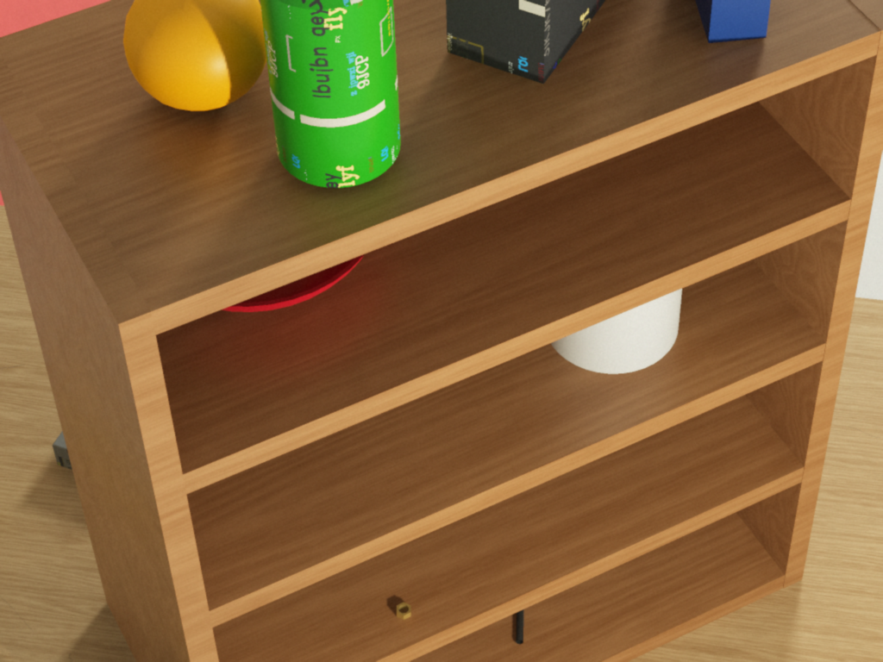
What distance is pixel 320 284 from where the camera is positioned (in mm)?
1199

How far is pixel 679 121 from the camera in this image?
112.2cm

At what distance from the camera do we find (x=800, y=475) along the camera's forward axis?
4.784 ft

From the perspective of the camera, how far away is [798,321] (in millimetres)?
1366

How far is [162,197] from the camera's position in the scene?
1.08 metres

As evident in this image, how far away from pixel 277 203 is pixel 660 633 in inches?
23.21

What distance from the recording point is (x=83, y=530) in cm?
161.8

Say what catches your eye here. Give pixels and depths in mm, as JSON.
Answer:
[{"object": "nut", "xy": [403, 607], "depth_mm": 1378}]

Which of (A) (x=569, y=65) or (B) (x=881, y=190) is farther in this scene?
(B) (x=881, y=190)

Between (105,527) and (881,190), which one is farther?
(881,190)

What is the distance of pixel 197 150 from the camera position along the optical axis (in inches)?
43.36

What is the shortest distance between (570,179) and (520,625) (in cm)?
40.2

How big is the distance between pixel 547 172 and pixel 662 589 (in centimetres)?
54.1

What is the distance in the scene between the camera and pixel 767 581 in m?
1.55

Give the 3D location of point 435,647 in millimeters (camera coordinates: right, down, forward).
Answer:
(-4, 214, 1377)

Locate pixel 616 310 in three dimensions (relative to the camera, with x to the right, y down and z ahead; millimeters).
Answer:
(105, -12, 1214)

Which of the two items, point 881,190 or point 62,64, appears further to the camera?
point 881,190

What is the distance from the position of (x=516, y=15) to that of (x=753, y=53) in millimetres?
141
